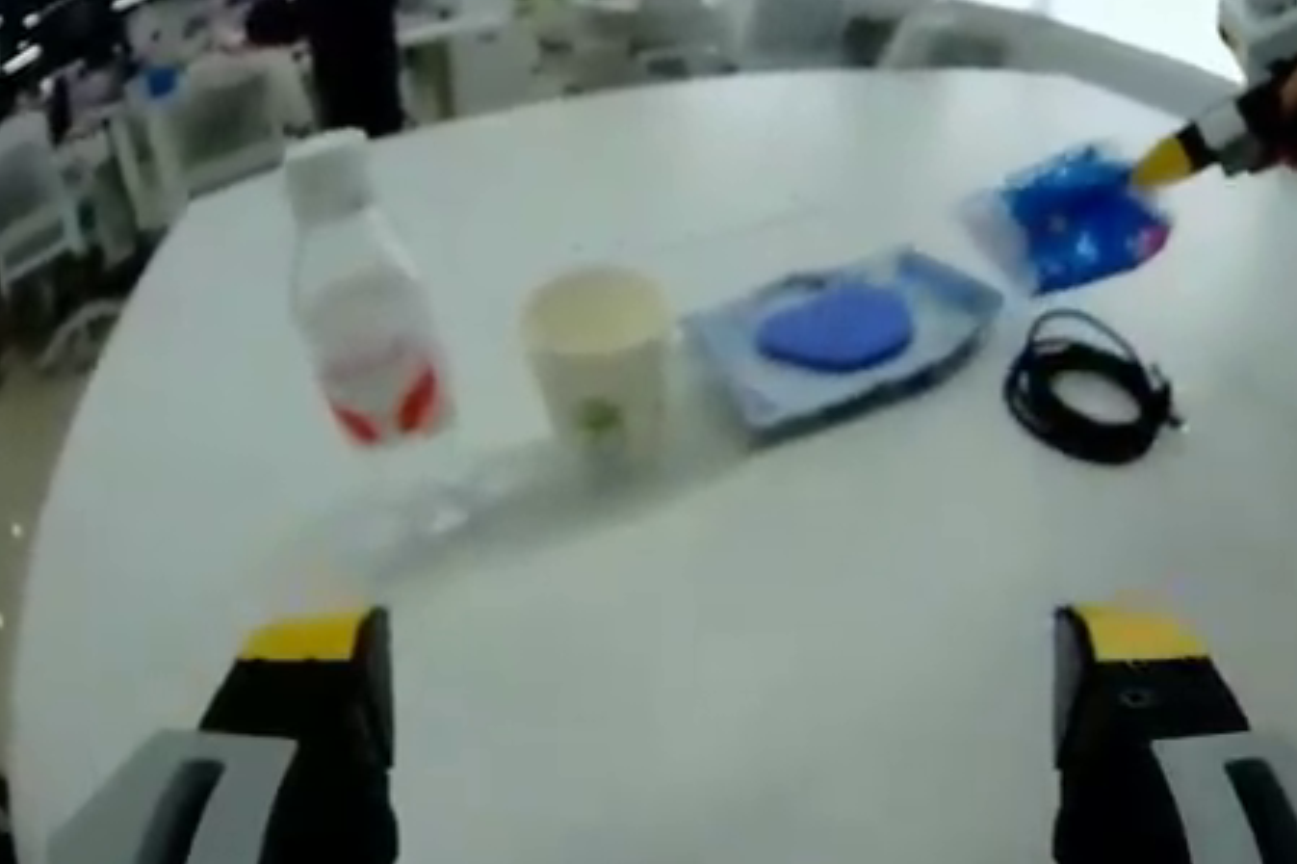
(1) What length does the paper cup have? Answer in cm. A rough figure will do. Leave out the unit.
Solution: 9
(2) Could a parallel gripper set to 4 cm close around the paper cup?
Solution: No
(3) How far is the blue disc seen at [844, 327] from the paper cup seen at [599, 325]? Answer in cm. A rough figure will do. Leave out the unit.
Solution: 17
